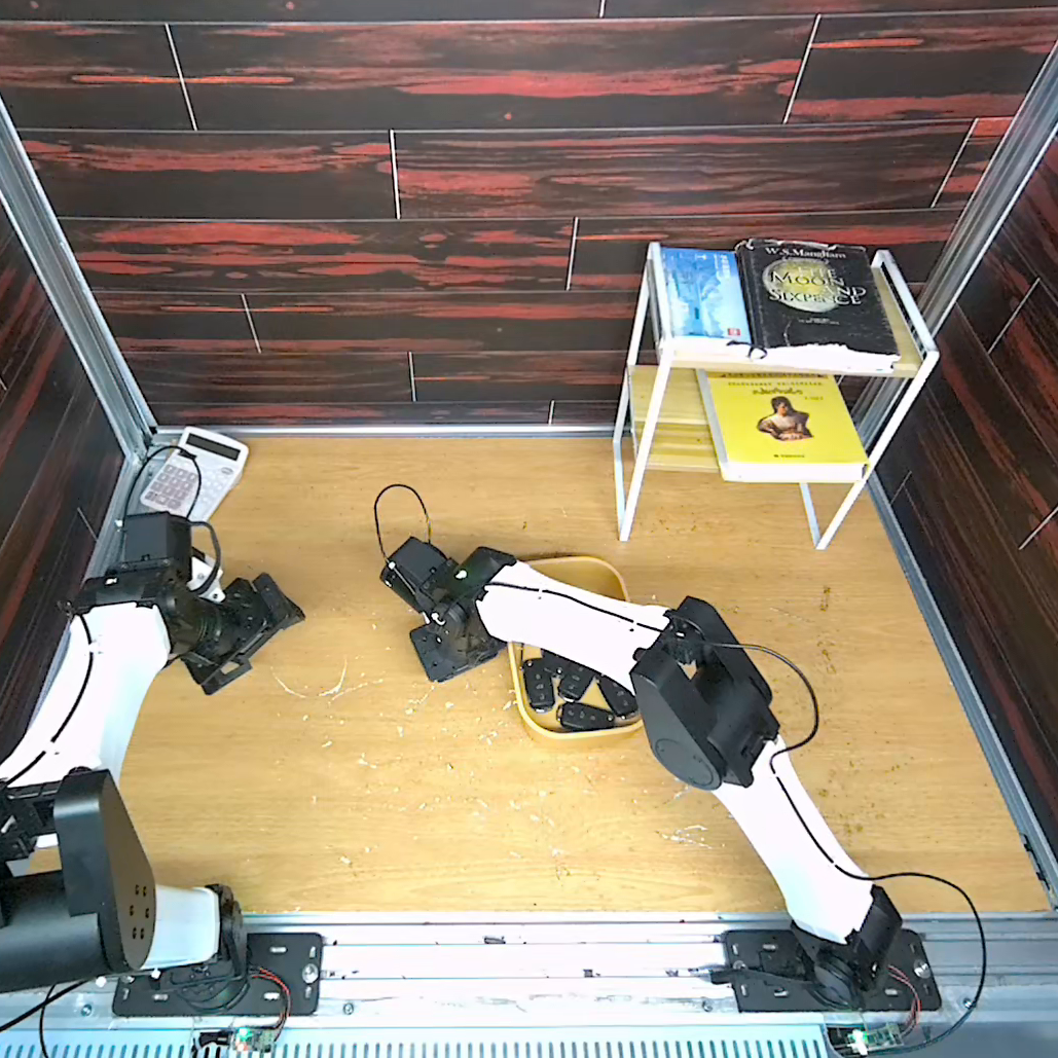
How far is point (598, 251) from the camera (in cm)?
99.1
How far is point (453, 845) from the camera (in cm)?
84.0
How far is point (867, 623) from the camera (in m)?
1.017
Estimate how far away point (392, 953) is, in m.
0.780
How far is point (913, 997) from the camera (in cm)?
73.3
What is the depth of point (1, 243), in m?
0.920
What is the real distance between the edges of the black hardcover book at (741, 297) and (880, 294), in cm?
16.0
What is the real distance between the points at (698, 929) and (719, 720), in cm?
33.7
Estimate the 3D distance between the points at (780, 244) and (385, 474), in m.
0.639
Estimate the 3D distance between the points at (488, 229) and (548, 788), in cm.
69.0
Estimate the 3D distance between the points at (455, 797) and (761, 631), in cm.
46.0
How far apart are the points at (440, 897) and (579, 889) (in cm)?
14.9
